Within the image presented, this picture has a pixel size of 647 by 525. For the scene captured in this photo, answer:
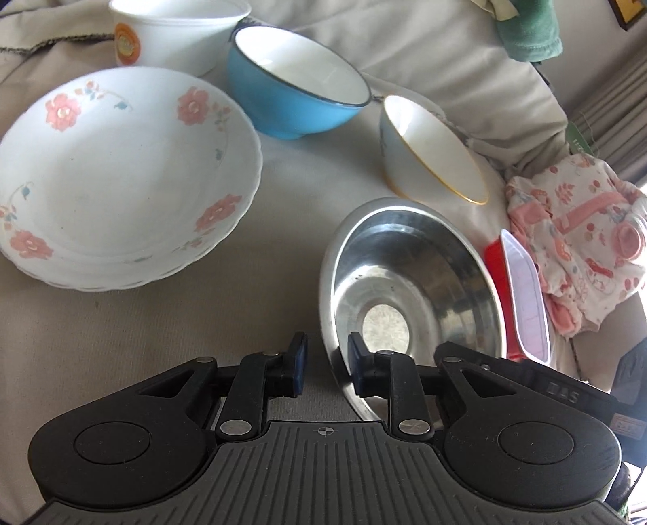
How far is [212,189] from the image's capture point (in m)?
0.189

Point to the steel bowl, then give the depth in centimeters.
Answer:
[409,294], 21.2 centimeters

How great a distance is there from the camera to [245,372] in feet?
0.277

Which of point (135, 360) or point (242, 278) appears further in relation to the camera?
point (242, 278)

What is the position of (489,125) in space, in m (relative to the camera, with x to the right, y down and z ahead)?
(0.383, -0.327, 0.570)

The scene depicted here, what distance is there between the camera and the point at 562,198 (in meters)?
0.509

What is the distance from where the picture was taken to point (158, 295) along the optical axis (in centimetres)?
15.5

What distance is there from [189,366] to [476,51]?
0.647 m

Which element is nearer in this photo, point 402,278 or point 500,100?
point 402,278

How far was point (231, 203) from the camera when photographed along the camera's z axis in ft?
0.553

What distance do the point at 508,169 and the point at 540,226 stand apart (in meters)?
0.255

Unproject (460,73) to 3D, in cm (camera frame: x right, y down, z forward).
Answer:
(26.7, -37.9, 45.9)

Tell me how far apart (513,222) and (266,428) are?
58.3 centimetres

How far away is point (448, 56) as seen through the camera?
16.91 inches

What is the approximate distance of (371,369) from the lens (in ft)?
0.339

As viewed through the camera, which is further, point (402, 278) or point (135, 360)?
point (402, 278)

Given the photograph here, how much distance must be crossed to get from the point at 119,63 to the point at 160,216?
0.195 meters

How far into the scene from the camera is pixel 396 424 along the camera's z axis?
6.2cm
